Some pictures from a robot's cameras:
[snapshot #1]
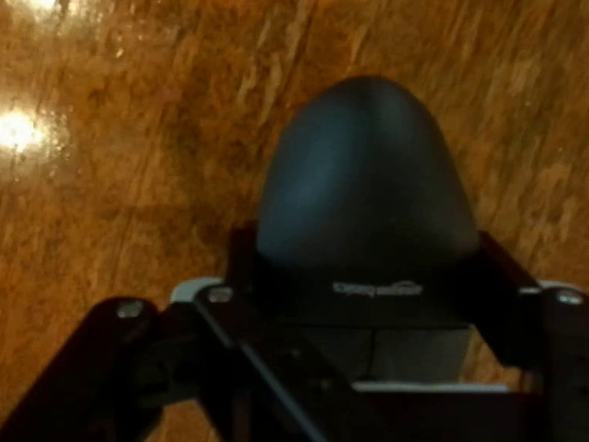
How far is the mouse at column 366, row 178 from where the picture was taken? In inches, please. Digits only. 5.7
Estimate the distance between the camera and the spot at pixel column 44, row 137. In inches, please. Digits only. 6.1
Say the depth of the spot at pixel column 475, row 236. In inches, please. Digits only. 6.1
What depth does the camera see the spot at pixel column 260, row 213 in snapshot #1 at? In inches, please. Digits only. 6.1
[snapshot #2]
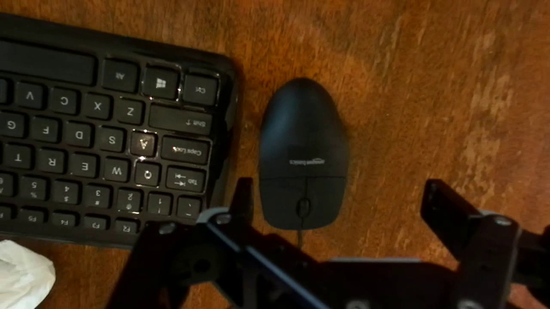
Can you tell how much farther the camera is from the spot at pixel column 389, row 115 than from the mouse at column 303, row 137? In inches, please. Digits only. 1.2
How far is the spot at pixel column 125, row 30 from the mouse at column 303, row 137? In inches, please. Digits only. 5.1
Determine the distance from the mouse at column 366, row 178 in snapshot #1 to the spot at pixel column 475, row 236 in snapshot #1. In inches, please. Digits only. 1.4
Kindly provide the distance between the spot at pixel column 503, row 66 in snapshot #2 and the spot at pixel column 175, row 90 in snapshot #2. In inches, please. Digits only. 8.9
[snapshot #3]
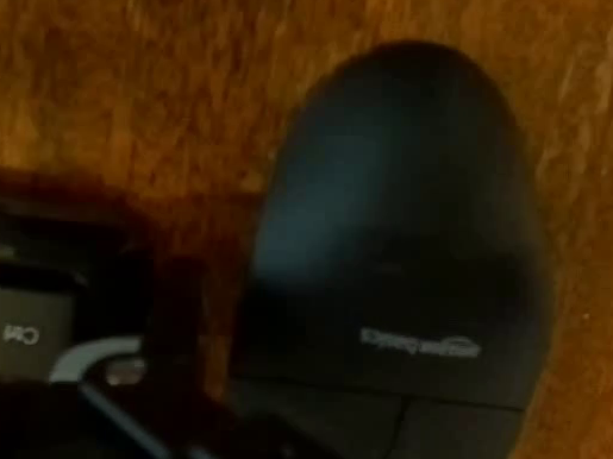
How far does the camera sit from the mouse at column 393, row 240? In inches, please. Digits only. 6.0
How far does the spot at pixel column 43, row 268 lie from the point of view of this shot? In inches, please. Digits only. 6.1
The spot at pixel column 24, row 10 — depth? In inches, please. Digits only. 6.1
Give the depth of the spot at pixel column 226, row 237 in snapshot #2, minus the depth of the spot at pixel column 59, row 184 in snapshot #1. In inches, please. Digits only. -2.1
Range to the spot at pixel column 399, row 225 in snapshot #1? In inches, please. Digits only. 5.7
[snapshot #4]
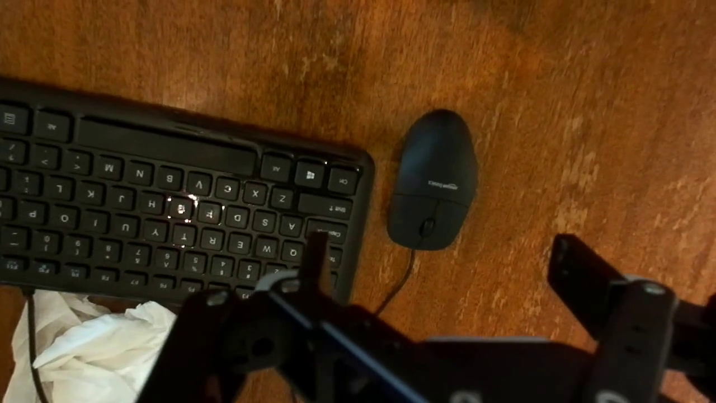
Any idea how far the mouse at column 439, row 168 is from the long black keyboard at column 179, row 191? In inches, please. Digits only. 7.0
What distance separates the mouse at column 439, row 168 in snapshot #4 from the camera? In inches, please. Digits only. 11.3
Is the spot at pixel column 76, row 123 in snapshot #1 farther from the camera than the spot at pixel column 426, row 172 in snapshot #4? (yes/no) No
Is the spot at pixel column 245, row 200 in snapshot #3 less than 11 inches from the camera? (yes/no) Yes
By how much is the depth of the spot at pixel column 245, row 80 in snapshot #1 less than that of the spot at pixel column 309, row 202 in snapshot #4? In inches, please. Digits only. 5.2
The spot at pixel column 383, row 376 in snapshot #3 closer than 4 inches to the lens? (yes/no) No
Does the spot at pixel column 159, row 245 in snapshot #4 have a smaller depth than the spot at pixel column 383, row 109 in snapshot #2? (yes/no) No
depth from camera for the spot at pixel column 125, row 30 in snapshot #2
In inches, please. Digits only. 7.7
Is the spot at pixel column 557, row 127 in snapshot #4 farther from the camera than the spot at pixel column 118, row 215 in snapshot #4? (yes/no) Yes
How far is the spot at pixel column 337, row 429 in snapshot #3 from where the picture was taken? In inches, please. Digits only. 6.3
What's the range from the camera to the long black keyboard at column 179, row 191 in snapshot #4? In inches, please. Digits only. 10.9
